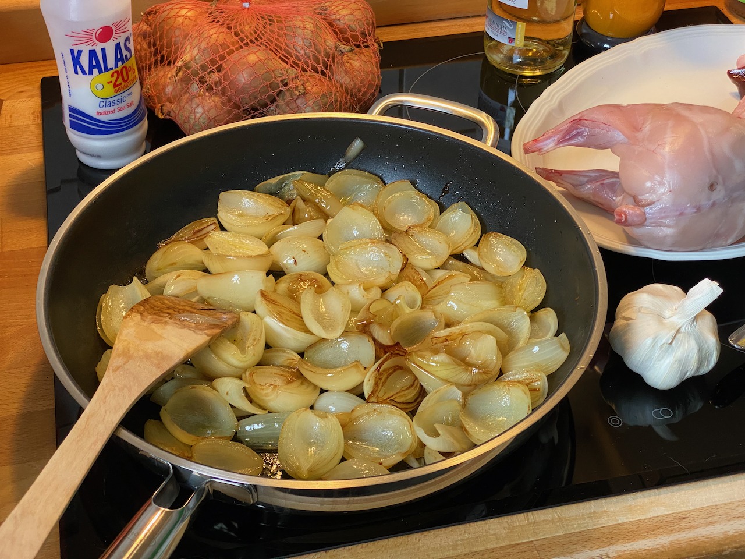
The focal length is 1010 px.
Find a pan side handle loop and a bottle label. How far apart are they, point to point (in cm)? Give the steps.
Pan side handle loop: pixel (440, 108), depth ≈ 72.2 cm
Bottle label: pixel (100, 77), depth ≈ 69.2 cm
Offset in the image plane ≈ 23.5 cm
Depth offset = 72.2 - 69.2 = 3.0 cm
Total distance = √(offset in the image plane² + depth offset²) = √(23.5² + 3.0²) = 23.7 cm
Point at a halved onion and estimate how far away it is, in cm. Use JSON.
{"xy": [456, 364], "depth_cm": 58.7}
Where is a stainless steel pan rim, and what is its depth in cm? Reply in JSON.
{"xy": [330, 484], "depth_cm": 49.5}
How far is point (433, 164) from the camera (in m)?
0.725
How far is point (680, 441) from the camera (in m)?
0.599
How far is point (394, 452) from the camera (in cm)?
57.1
